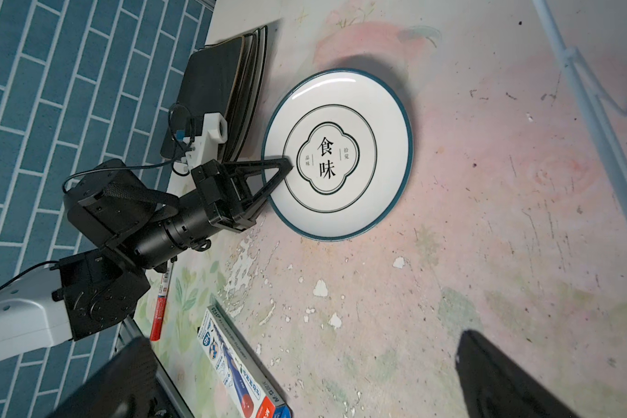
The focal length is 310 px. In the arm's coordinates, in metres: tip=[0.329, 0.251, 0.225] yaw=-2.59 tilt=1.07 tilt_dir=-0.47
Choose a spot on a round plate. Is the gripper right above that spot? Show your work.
Round plate: at (337, 155)
Going straight down, the gripper lands at: (491, 320)
Offset right in the image ~ -0.123 m
Offset up in the image ~ 0.163 m
Image right, in the arm's axes = (cos(yaw), sin(yaw)) = (cos(-2.59), sin(-2.59)) = (-0.852, -0.524)
Image up, in the arm's axes = (-sin(yaw), cos(yaw)) = (0.524, -0.852)
Move = offset right * image right + offset up * image up = -0.123 * (-0.852, -0.524) + 0.163 * (0.524, -0.852) = (0.190, -0.074) m
Goal = tip + move = (0.329, 0.251) + (0.190, -0.074) = (0.519, 0.177) m
Length of the move = sqrt(0.190**2 + (-0.074)**2) = 0.204 m
Lined up (within 0.02 m)? 0.204 >= 0.02, so no
